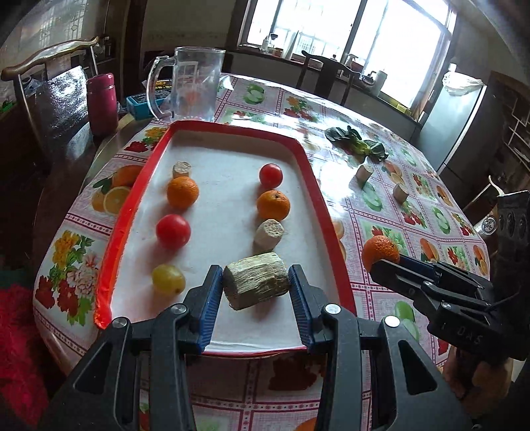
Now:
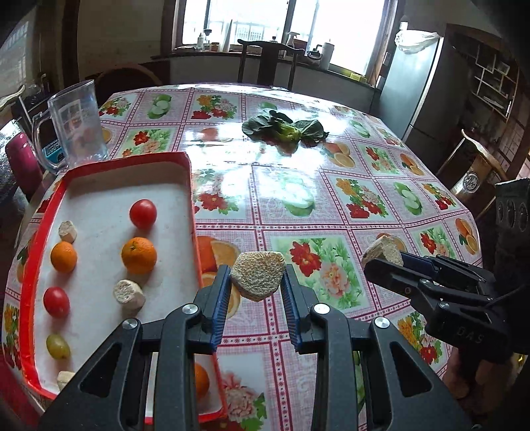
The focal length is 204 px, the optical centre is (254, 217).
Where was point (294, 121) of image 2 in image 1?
[363, 139]
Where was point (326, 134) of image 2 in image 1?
[386, 156]
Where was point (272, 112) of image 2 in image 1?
[348, 127]
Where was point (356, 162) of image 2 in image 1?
[406, 183]
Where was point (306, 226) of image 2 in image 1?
[379, 218]
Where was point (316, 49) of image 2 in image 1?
[371, 75]
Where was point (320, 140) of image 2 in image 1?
[382, 159]
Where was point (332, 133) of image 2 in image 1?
[390, 156]
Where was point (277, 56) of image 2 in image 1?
[335, 74]
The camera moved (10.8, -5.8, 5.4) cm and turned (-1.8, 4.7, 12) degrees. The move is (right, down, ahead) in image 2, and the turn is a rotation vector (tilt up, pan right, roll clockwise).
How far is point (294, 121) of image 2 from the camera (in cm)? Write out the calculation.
Match in image 1: (363, 139)
Lens distortion: too large to triangulate
Estimated depth ≈ 42.1 cm
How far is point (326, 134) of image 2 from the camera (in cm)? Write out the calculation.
Match in image 1: (386, 156)
Lens distortion: too large to triangulate
Estimated depth ≈ 39.5 cm
